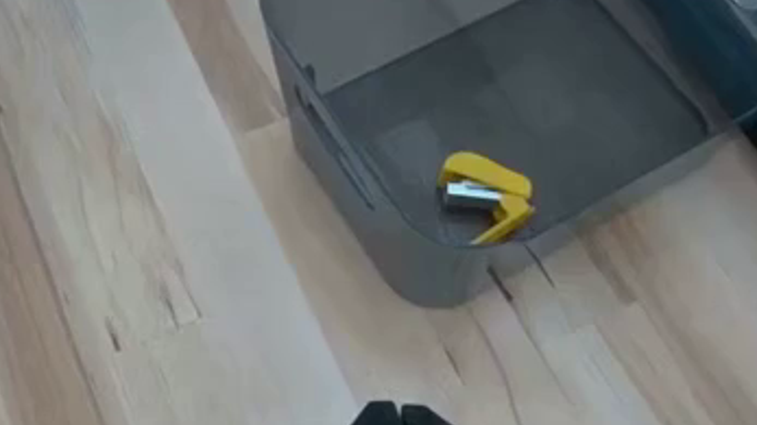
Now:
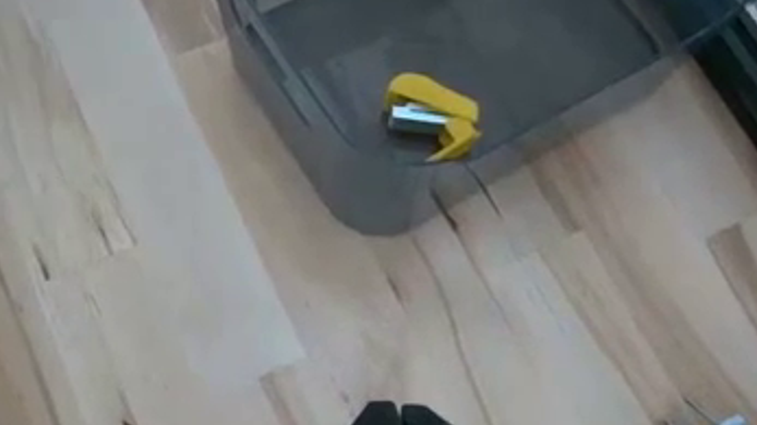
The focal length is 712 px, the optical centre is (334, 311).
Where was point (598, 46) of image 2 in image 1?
[647, 121]
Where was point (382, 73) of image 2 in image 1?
[437, 150]
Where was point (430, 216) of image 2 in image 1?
[486, 289]
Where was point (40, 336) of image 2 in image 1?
[110, 406]
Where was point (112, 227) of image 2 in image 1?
[179, 300]
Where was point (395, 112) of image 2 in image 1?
[450, 188]
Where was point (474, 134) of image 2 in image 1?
[528, 209]
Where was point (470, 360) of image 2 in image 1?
out of view
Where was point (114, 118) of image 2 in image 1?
[181, 196]
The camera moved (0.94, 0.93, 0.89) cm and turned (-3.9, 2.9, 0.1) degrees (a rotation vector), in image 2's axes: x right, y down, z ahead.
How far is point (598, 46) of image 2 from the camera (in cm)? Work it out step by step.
Same point in image 1: (647, 121)
Lens distortion: small
Corrected for the turn = (647, 121) rotated by (3.9, -2.9, -0.1) degrees = (610, 72)
Shift in y = 72 − 46 = 26 px
Pixels from centre = 72 − 311 = -239 px
Depth = (focal length × move down − pixels from centre × move ahead) ÷ shift = (712 × 0.93 − (-239) × 0.89) ÷ 26 = (662.16 − (-212.71)) ÷ 26 = 874.87 ÷ 26 = 33.6 cm
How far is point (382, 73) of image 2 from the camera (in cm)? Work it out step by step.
Same point in image 1: (437, 150)
Lens distortion: small
Corrected for the turn = (437, 150) rotated by (3.9, -2.9, -0.1) degrees = (402, 99)
Shift in y = 99 − 73 = 26 px
Pixels from centre = 99 − 311 = -212 px
Depth = (focal length × move down − pixels from centre × move ahead) ÷ shift = (712 × 0.93 − (-212) × 0.89) ÷ 26 = (662.16 − (-188.68)) ÷ 26 = 850.84 ÷ 26 = 32.7 cm
